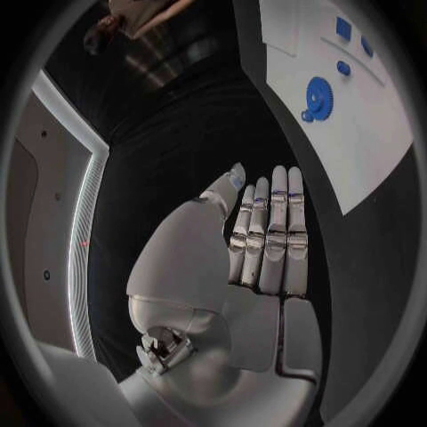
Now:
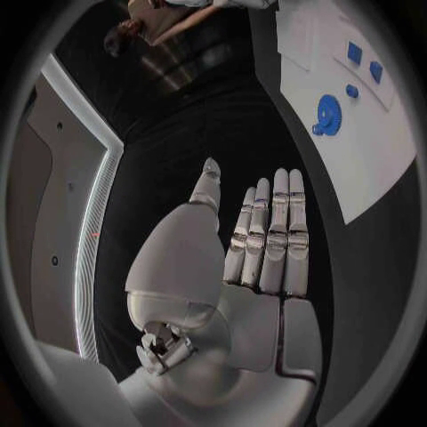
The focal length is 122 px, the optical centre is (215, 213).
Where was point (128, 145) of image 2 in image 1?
[113, 147]
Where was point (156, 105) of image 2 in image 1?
[140, 104]
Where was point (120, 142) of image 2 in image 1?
[105, 145]
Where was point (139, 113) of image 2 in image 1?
[123, 113]
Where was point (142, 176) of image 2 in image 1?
[129, 178]
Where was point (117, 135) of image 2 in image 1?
[102, 138]
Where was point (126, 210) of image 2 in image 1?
[115, 215]
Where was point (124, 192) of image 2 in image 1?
[111, 196]
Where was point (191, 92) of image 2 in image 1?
[176, 88]
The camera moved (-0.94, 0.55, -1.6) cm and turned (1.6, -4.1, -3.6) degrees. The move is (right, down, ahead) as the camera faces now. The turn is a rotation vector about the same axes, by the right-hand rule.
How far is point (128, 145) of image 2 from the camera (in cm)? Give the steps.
In image 1: (113, 147)
Lens distortion: too large to triangulate
Depth ≈ 115.2 cm
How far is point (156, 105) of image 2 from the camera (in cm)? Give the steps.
In image 1: (140, 104)
Lens distortion: too large to triangulate
Depth ≈ 96.9 cm
